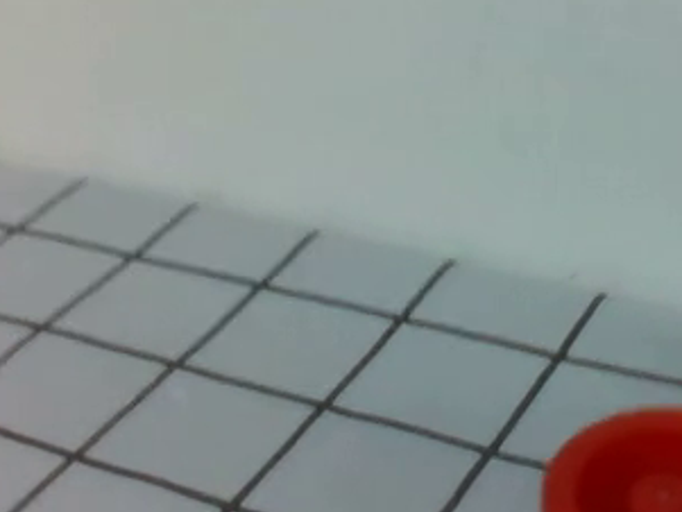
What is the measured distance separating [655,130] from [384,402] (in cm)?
10.2

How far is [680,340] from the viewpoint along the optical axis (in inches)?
14.39

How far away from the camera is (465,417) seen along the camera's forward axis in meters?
0.35

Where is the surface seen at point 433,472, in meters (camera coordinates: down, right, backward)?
(0.054, 0.023, -0.340)

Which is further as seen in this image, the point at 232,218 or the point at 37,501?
the point at 232,218

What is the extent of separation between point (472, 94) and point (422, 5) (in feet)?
0.09

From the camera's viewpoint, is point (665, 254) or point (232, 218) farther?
point (232, 218)

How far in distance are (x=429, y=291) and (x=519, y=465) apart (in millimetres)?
82

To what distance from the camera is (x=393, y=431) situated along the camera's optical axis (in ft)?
1.17

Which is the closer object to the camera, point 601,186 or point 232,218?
point 601,186

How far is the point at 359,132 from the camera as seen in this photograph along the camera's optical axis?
0.41 metres

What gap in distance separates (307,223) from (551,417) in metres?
0.12

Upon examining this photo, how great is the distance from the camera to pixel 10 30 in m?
0.47

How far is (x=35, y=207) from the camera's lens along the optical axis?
48.3cm

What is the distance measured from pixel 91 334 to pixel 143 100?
0.272 feet

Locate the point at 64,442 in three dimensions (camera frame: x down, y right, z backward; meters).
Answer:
(0.049, -0.072, -0.371)

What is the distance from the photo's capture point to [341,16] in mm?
385

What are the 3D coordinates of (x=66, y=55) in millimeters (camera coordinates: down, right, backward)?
(-66, -90, -460)

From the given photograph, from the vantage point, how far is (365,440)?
0.35 metres

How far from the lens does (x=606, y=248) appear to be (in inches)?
14.90

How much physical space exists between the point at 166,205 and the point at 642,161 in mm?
180
